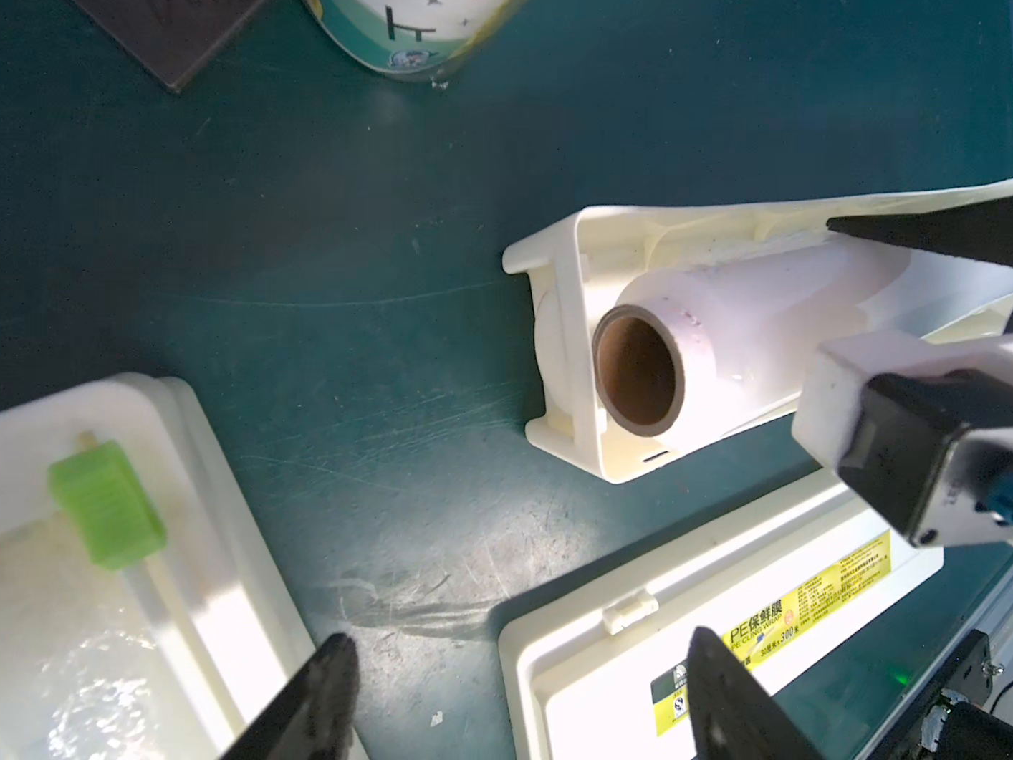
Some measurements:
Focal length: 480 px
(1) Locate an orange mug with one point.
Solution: I can't see the orange mug here.
